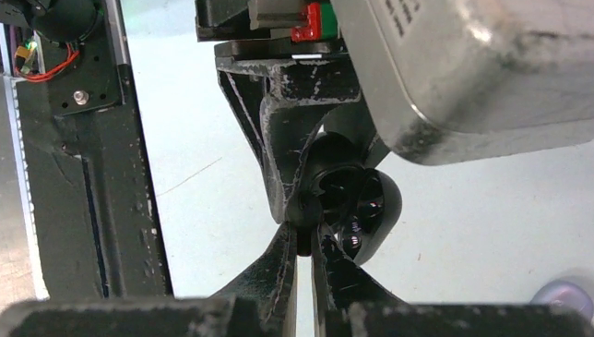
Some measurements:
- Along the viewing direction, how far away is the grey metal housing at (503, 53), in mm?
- The grey metal housing at (503, 53) sits about 40 millimeters away.
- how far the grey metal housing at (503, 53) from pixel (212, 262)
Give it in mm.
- Around 379 millimeters, point to point.
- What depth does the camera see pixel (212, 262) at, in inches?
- Roughly 15.3 inches from the viewpoint.
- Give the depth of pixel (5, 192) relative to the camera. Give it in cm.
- Somewhere near 40.5 centimeters.
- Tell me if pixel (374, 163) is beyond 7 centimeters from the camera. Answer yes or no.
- Yes
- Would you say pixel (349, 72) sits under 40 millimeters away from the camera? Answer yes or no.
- No
